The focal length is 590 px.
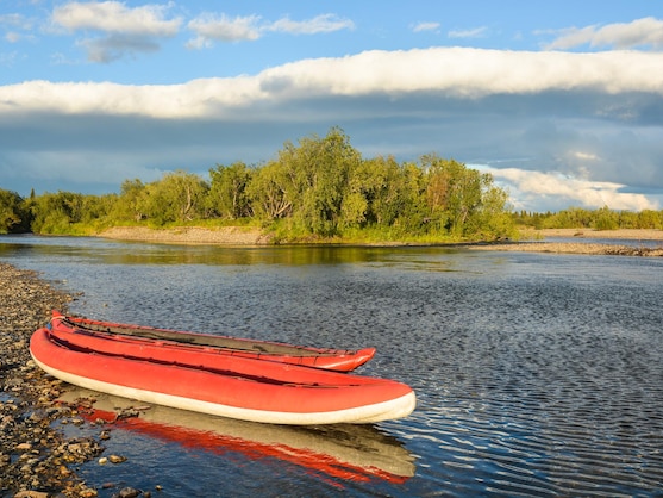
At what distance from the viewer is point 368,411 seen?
43.0ft

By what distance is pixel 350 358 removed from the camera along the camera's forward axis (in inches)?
613

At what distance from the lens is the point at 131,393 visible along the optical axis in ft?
51.8

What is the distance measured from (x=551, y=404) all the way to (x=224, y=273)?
40.9m

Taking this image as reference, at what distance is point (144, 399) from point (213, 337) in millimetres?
3495

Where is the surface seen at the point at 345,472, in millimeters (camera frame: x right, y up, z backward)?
(288, -4484, -11863)

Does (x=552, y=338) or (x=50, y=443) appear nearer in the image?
(x=50, y=443)

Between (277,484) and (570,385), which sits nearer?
(277,484)

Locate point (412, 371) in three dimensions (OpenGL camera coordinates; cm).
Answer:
(270, -407, -1962)

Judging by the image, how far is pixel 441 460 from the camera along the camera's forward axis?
12.3 metres

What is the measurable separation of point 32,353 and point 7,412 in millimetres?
3898

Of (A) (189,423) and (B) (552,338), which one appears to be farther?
(B) (552,338)

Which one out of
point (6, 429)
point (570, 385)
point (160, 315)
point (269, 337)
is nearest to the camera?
point (6, 429)

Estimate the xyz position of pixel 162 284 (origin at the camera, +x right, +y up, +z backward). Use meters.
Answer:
(-12.62, -2.63, -44.49)

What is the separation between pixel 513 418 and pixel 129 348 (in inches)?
431

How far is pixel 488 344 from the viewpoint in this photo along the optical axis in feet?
79.0

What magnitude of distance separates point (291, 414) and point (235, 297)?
81.4 ft

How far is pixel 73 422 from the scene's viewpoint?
14.2 meters

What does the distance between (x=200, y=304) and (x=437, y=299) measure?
48.7 feet

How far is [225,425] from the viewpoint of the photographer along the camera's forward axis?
570 inches

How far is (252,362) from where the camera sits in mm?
15345

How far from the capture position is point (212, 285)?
145ft

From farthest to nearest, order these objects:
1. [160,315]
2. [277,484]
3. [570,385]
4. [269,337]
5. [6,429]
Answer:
[160,315] → [269,337] → [570,385] → [6,429] → [277,484]
